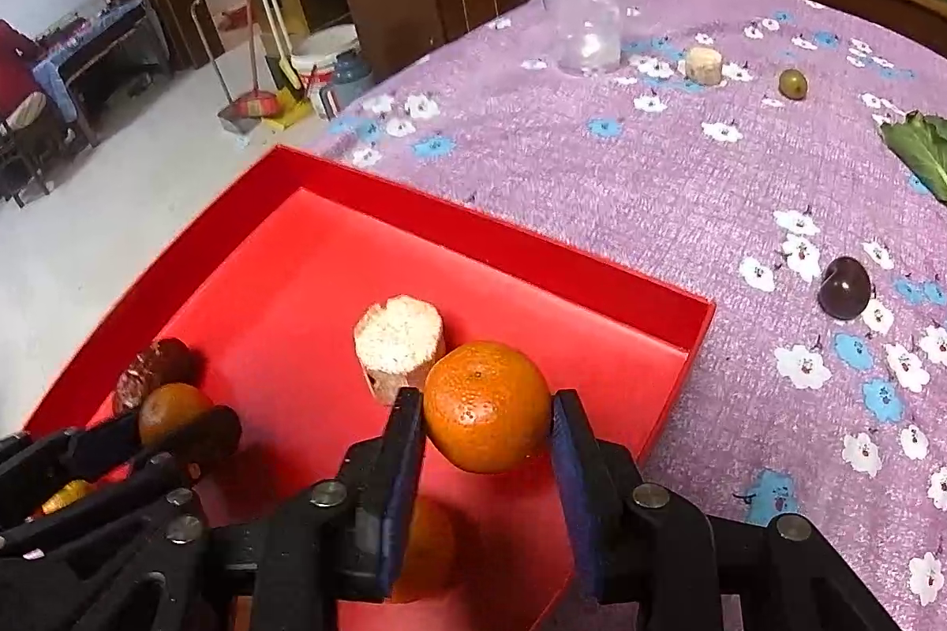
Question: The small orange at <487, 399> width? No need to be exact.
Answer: ~3 cm

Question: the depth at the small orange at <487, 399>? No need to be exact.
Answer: ~11 cm

